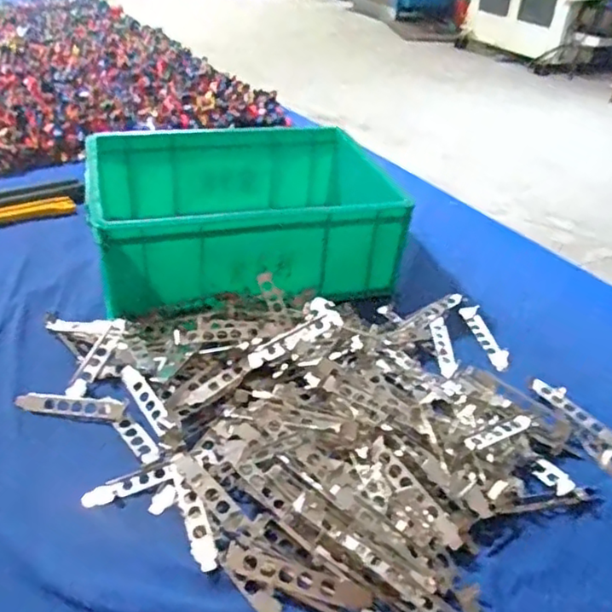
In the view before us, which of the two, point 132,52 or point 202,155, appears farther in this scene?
point 132,52

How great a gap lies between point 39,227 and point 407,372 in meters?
0.67

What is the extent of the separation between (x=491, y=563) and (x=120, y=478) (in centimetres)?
34.4

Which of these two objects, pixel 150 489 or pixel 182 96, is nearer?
pixel 150 489

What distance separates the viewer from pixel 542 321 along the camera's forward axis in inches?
33.54

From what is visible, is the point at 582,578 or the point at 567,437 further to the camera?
the point at 567,437

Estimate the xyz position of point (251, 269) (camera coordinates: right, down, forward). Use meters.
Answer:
(-0.071, -0.047, 0.798)

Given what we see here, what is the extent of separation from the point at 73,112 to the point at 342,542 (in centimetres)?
123.0

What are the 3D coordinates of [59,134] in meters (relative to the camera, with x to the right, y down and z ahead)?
(-0.515, -0.359, 1.278)

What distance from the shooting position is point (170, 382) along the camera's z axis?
26.61 inches

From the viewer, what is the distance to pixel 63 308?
825 millimetres

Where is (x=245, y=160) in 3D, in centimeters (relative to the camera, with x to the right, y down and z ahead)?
(-10.0, -24.1, 101.7)

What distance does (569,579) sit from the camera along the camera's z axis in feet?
1.73

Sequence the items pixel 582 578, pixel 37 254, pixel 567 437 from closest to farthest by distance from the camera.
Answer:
pixel 582 578, pixel 567 437, pixel 37 254

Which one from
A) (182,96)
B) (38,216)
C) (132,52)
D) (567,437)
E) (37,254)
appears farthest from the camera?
(132,52)

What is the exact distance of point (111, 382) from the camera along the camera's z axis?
69.8 cm

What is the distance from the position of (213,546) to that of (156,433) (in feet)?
0.50

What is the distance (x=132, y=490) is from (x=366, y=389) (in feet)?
0.83

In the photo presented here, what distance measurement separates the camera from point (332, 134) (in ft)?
3.41

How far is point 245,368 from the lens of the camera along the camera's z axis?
68.5 cm

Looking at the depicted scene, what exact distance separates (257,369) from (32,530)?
10.69 inches

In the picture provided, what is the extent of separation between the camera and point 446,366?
0.74 meters

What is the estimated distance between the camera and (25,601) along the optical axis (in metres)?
0.48
